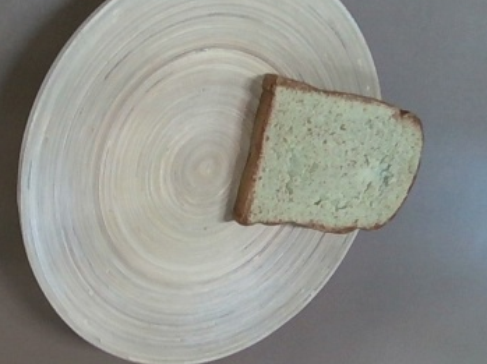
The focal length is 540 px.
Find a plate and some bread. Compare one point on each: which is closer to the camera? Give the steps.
Plate: at (136, 144), depth ≈ 38.0 cm
Bread: at (334, 155), depth ≈ 42.1 cm
Depths: 38.0 < 42.1
Closer: plate
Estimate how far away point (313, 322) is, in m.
0.550
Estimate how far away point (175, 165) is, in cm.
40.3
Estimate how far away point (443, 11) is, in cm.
48.5
